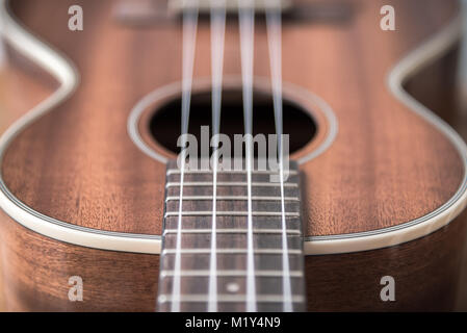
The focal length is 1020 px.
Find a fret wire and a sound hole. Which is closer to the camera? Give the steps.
Fret wire: pixel (229, 298), depth ~ 29.7 cm
Sound hole: pixel (232, 119), depth ~ 41.9 cm
Depths: 29.7 < 41.9
Closer: fret wire
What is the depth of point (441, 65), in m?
0.442
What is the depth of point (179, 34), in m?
0.442
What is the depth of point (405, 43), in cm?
43.8
